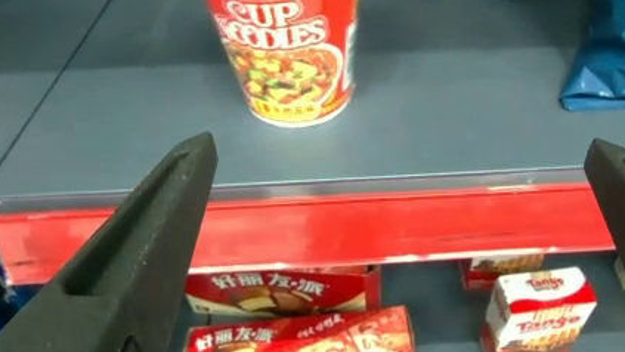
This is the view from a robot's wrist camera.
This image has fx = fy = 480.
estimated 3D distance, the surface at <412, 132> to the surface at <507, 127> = 5.8 cm
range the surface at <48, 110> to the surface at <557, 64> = 34.7 cm
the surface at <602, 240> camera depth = 25.9 cm
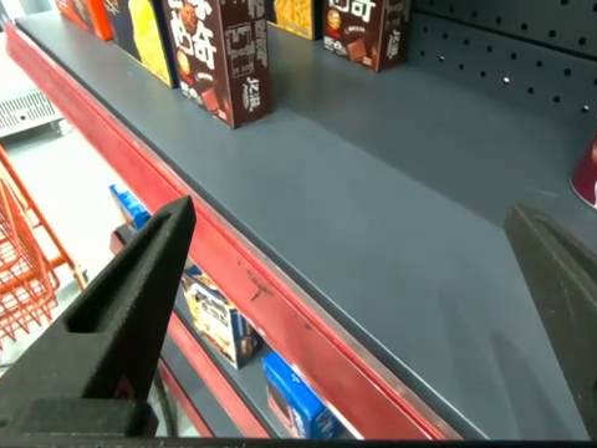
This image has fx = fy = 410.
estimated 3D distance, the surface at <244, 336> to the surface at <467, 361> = 43.3 cm
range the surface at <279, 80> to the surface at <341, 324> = 30.0 cm
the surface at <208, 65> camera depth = 35.8 cm
